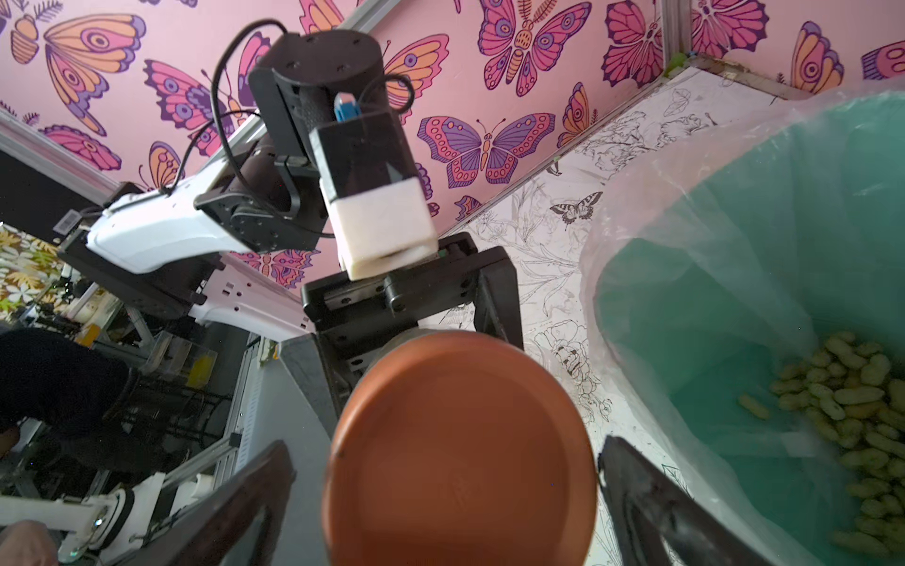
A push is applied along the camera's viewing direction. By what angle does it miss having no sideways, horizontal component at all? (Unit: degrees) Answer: 46 degrees
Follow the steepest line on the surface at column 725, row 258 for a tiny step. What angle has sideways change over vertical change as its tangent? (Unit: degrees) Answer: 18 degrees
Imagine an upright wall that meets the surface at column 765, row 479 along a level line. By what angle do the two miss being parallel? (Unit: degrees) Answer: 86 degrees
